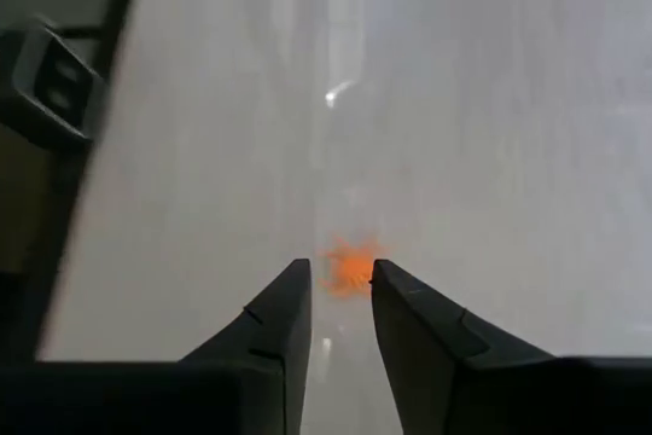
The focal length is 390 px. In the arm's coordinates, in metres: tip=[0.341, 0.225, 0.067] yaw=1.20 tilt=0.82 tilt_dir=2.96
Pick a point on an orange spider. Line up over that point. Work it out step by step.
Orange spider: at (351, 260)
Where the gripper would land: (367, 325)
Offset right in the image ~ -0.006 m
Offset up in the image ~ 0.029 m
Image right, in the arm's axes = (cos(yaw), sin(yaw)) = (cos(1.20), sin(1.20)) = (0.362, 0.932)
Image up, in the arm's axes = (-sin(yaw), cos(yaw)) = (-0.932, 0.362)
Move = offset right * image right + offset up * image up = -0.006 * (0.362, 0.932) + 0.029 * (-0.932, 0.362) = (-0.029, 0.005) m
Target = tip + move = (0.341, 0.225) + (-0.029, 0.005) = (0.312, 0.230) m
Distance to move = sqrt((-0.029)**2 + 0.005**2) = 0.029 m
Already lined up (within 0.02 m)? 0.029 >= 0.02, so no
